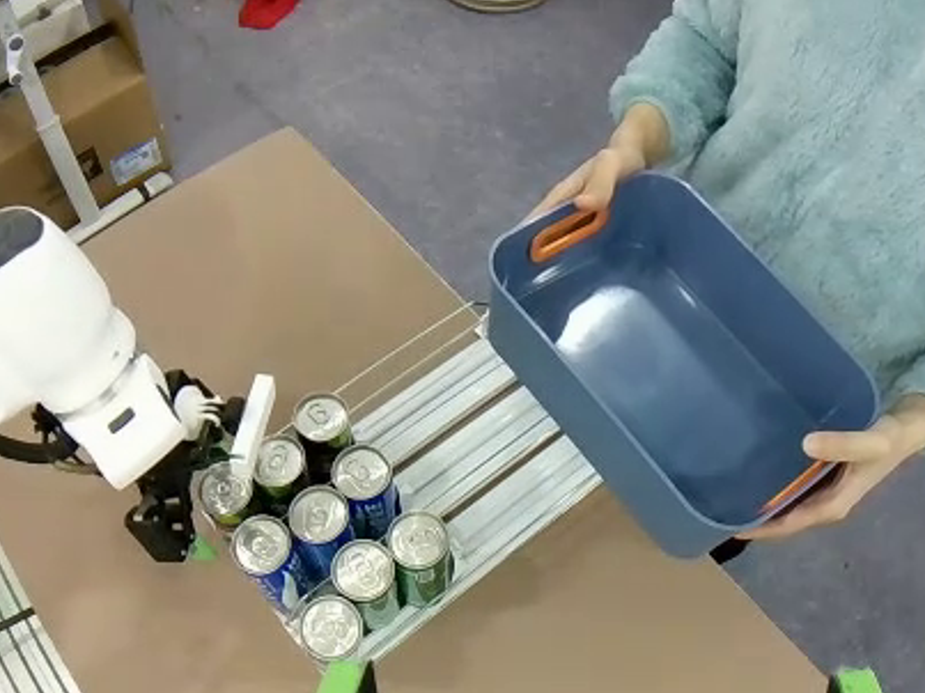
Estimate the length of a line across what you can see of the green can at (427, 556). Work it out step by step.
Actual size ≈ 4.8 cm
Endpoints: (395, 565), (451, 550)
Size in pixels = √((451 − 395)² + (565 − 550)²) = 58 px
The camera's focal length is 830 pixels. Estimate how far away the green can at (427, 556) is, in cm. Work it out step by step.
Distance from the camera = focal length × actual size / size in pixels = 830 × 4.8 / 58 = 68.7 cm
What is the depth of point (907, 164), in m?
0.59
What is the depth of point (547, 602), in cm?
80.7
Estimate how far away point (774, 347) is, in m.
0.69
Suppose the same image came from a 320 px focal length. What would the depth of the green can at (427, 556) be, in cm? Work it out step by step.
Distance from the camera = focal length × actual size / size in pixels = 320 × 4.8 / 58 = 26.5 cm
